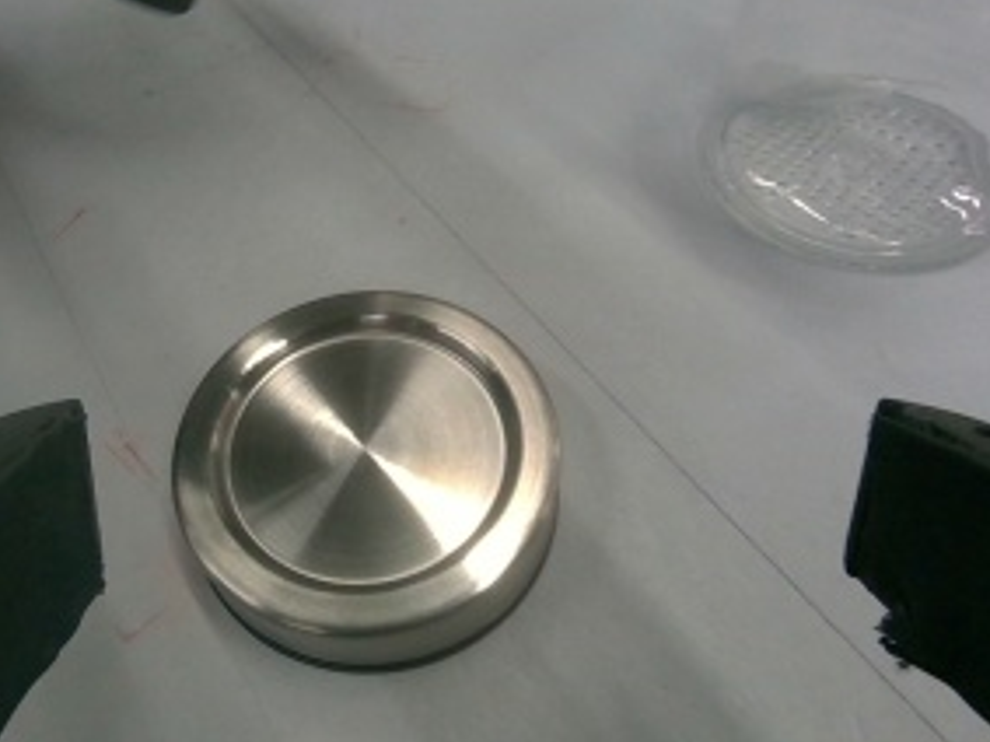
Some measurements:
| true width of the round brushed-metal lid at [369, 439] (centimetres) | 6.9 |
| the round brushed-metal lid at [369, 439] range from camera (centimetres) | 14.2 |
